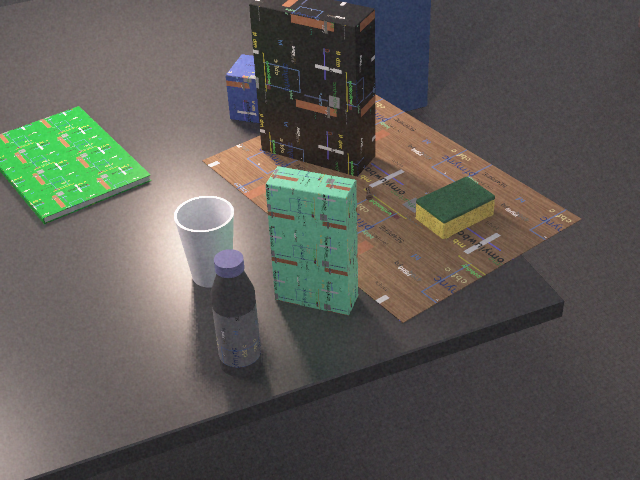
The sponge @ <455, 207> appears at a camera distance of 1.25 metres.
Out of the point at <439, 438> and the box @ <316, 81>, the one further from the camera is the point at <439, 438>.
The photo places the bottle @ <235, 316> at a depth of 1.03 metres.
The distance between the lens and the cup @ <204, 240> is 1.15 metres.
The distance from the camera to the point at <145, 114> is 1.52 metres.
The distance between the lens and the point at <358, 97> is 1.30 metres.
In this image, the depth of the point at <565, 22> is roughly 3.19 metres.
